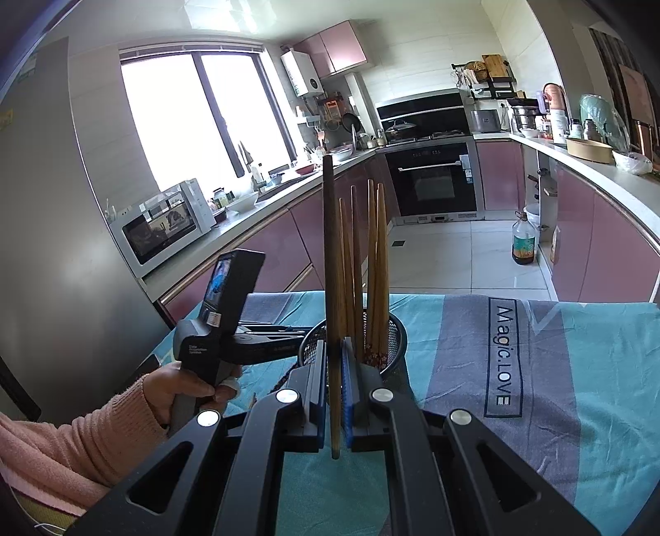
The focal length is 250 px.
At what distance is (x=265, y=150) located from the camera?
1.95 metres

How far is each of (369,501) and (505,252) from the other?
1874mm

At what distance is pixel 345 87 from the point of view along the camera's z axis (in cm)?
215.6

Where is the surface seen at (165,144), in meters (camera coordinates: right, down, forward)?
(-1.027, -0.877, 1.132)

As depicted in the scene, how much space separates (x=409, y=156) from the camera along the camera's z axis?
1952 mm

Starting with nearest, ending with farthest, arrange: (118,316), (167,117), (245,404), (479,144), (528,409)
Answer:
(528,409), (245,404), (118,316), (167,117), (479,144)

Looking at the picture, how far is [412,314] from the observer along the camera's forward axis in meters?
0.33

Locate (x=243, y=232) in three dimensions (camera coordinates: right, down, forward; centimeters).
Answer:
(-33.9, -20.5, 92.5)

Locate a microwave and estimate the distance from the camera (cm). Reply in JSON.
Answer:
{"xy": [161, 231], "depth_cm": 79.2}

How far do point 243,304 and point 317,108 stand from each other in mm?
2716

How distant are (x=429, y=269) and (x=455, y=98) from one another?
5.736ft

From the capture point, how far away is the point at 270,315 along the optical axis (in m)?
0.44

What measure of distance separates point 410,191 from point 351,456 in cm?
233.6

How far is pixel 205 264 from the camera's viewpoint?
0.79 meters

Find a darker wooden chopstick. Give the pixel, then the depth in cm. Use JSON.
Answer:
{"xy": [330, 248], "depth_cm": 11.4}

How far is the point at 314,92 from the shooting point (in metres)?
1.99

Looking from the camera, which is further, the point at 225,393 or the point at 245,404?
the point at 245,404

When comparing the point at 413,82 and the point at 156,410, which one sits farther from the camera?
the point at 413,82

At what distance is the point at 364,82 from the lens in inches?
82.01

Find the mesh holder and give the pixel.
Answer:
[394,334]
